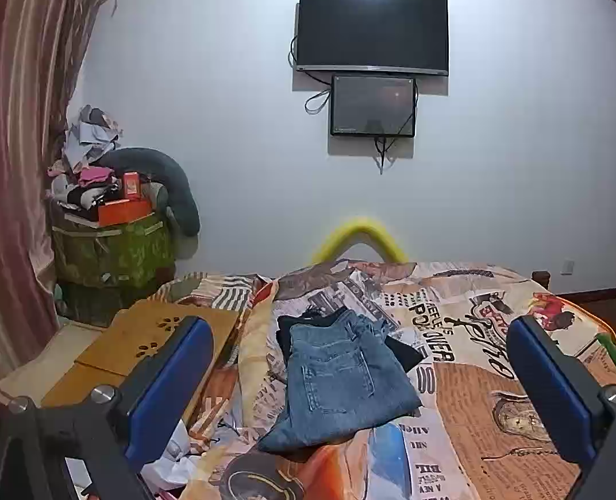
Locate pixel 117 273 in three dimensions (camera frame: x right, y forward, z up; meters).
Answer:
(-0.896, 1.484, -0.125)

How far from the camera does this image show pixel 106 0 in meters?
1.529

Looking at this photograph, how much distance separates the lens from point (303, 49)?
1494 millimetres

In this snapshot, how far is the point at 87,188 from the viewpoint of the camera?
1.406 meters

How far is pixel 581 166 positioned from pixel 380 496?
205.6 centimetres

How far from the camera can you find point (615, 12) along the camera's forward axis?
117.8cm

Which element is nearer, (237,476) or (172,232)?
(237,476)

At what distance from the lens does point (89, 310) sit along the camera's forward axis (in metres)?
1.662

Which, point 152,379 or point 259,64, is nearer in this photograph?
point 152,379

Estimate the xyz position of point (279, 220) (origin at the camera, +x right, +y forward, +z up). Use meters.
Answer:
(-0.146, 1.804, 0.151)

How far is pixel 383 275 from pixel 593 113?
1.696 m

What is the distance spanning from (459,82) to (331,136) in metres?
0.710

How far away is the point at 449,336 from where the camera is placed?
67.4 cm

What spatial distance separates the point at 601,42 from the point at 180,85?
247.6 cm

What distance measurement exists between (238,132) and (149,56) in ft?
2.406

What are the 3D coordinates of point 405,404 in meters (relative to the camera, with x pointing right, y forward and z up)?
(0.136, 0.471, -0.231)

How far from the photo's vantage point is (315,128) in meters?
1.658

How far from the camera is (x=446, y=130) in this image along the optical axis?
1.585 meters

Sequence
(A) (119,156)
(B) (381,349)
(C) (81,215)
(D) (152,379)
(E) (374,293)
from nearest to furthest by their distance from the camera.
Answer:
(D) (152,379) → (B) (381,349) → (E) (374,293) → (C) (81,215) → (A) (119,156)

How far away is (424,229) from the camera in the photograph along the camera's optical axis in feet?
5.731

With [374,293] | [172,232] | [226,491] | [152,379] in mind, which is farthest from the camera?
[172,232]

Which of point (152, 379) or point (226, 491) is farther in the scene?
point (226, 491)

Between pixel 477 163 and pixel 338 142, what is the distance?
0.725 meters
